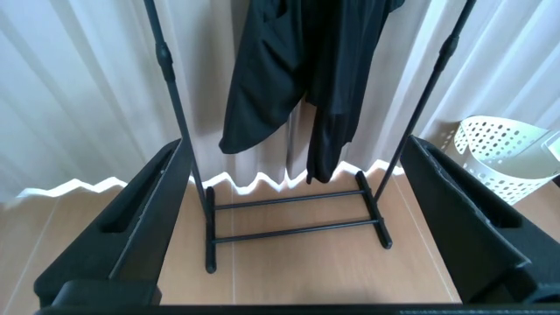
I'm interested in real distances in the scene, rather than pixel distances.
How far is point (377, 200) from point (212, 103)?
0.838 m

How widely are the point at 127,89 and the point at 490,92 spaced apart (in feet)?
4.562

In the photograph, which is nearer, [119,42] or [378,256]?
[119,42]

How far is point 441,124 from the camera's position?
128.8 centimetres

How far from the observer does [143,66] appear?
2.912ft

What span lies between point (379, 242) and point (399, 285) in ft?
0.600

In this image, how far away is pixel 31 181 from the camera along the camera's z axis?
1.261 m

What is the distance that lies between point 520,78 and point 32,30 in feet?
5.445

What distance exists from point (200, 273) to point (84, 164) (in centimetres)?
68.6

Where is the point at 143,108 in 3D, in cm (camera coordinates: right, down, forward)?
(-47.9, -17.4, 101.7)

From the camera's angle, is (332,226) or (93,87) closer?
(93,87)

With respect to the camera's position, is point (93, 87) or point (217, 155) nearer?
point (93, 87)

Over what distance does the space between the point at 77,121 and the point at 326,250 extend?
3.558 feet

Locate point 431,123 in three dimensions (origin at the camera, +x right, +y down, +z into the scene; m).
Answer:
(0.683, -0.147, 1.266)

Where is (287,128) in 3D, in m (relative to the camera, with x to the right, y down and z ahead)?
(0.037, -0.113, 1.131)

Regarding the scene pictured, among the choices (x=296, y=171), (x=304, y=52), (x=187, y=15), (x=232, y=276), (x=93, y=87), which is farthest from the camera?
(x=296, y=171)

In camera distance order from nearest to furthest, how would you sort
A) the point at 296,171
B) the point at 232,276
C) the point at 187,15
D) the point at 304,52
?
the point at 304,52 → the point at 187,15 → the point at 232,276 → the point at 296,171

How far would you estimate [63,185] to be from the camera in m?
1.320

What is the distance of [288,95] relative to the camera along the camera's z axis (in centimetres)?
65.0

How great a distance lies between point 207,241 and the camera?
46.89 inches

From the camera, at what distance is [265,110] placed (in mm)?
643

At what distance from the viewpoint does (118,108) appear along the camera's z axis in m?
1.006

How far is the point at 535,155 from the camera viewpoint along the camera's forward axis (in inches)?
49.41
